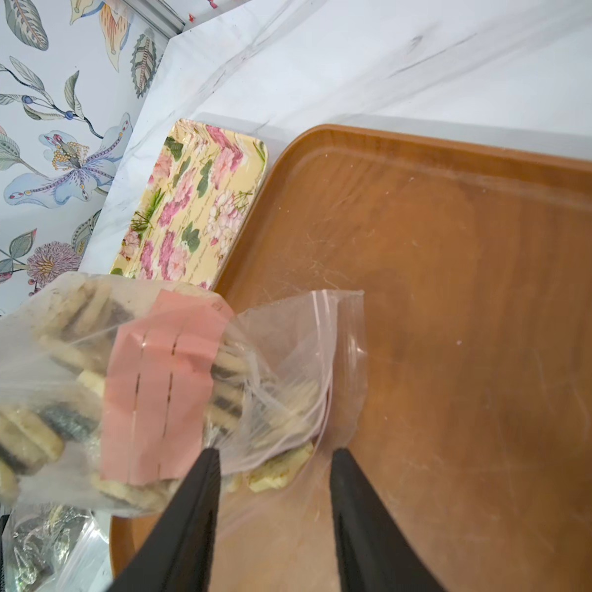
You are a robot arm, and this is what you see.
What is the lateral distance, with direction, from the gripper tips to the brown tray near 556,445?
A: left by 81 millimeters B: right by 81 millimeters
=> B: right by 81 millimeters
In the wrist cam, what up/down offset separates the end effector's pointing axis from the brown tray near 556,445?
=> Up by 6 millimeters.
